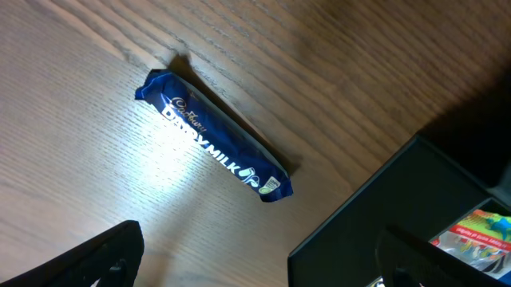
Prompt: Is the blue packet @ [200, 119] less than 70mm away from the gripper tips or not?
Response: no

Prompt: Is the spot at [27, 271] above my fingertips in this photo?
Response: no

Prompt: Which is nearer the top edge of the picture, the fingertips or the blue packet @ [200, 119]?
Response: the blue packet @ [200, 119]

